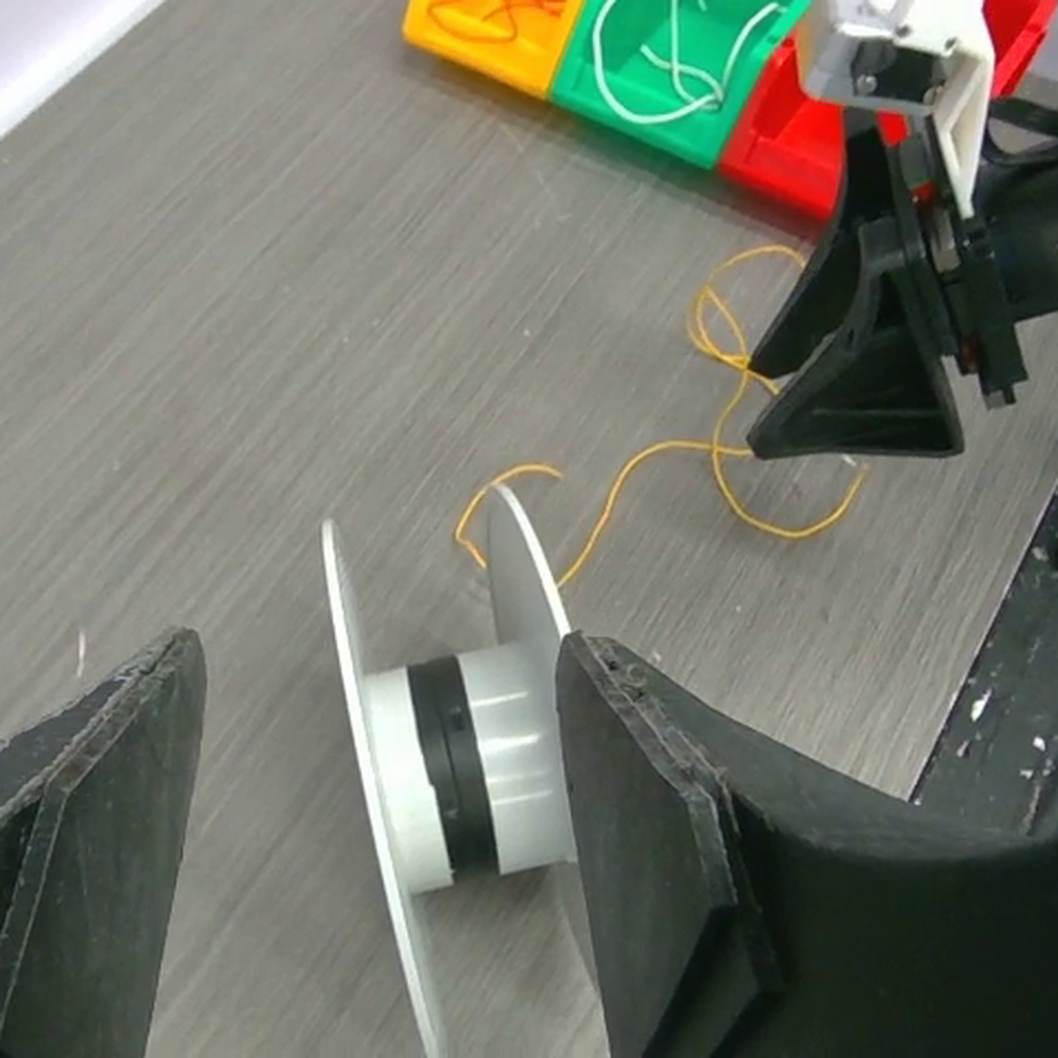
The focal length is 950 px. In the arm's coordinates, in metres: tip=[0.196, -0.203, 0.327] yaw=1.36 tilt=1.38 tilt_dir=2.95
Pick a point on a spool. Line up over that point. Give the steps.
Spool: at (448, 715)
Spot straight below the gripper: (448, 869)
Offset right in the picture ≈ 0.002 m
Offset up in the picture ≈ 0.047 m
Picture right, in the arm's axes = (cos(yaw), sin(yaw)) = (cos(1.36), sin(1.36)) = (0.209, 0.978)
Picture up, in the arm's axes = (-sin(yaw), cos(yaw)) = (-0.978, 0.209)
Move = offset right × picture right + offset up × picture up = 0.002 × (0.209, 0.978) + 0.047 × (-0.978, 0.209) = (-0.046, 0.012) m
New position = tip + move = (0.196, -0.203) + (-0.046, 0.012) = (0.150, -0.191) m
Distance to move = √((-0.046)² + 0.012²) = 0.048 m
Already lined up (within 0.02 m)? 0.048 ≥ 0.02, so no
